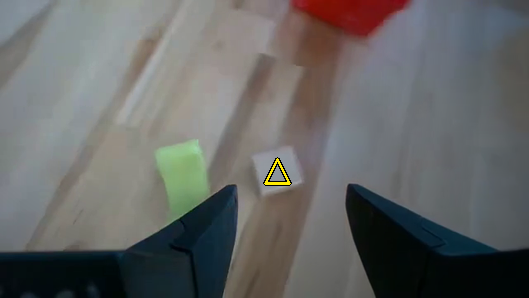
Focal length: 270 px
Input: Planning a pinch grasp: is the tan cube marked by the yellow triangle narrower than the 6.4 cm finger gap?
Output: Yep.
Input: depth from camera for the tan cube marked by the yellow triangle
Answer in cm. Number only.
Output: 19.3
